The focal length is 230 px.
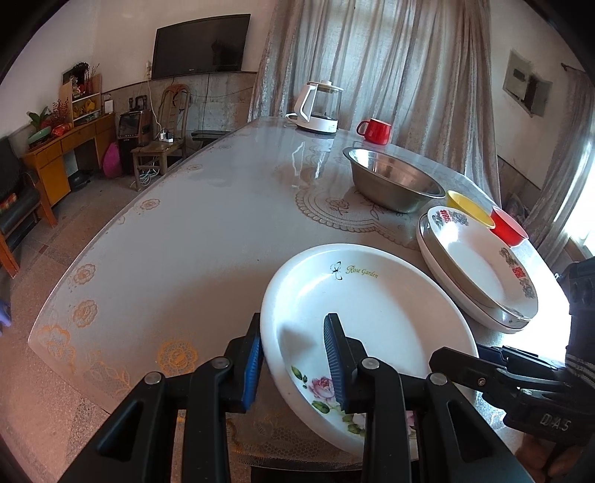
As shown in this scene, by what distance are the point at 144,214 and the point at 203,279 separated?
129 millimetres

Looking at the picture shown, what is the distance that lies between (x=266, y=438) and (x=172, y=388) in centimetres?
6.4

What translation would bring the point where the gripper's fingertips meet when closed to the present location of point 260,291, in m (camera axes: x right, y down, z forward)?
(-0.026, -0.010, 0.039)

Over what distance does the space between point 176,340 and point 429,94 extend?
2.132 meters

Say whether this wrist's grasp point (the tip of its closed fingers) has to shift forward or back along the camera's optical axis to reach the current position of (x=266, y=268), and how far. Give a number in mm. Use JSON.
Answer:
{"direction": "forward", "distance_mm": 57}

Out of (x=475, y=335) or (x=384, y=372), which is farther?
(x=475, y=335)

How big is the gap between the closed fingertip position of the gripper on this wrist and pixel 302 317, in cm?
0.9

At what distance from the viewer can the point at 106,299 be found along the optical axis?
133 mm

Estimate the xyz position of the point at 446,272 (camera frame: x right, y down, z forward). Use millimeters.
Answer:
(139, 12, 177)

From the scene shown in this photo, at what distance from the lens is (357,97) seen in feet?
4.724

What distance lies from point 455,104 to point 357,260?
6.739 ft

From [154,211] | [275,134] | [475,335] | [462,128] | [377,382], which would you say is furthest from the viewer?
[462,128]

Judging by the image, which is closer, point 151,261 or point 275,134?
point 151,261

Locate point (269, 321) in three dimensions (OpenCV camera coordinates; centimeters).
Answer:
(-1.2, 3.0, 10.7)

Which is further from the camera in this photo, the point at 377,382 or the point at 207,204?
the point at 207,204

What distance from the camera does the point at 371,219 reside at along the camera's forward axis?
0.277 m

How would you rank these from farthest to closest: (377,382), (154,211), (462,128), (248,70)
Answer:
(248,70) > (462,128) > (154,211) > (377,382)

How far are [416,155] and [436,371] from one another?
89.6 cm

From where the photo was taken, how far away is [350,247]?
0.557 feet

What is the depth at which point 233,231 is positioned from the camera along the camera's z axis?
21.5 centimetres

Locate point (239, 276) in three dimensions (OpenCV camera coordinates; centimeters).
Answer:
(-4.4, 1.3, 17.7)

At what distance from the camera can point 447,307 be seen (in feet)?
0.480

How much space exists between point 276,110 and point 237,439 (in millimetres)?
2048

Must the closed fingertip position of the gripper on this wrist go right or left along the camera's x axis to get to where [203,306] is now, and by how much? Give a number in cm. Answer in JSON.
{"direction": "left", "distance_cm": 6.4}

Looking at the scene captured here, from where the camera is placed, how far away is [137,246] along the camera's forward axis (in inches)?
7.06

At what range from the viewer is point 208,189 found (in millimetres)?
270

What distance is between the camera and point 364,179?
29.1 cm
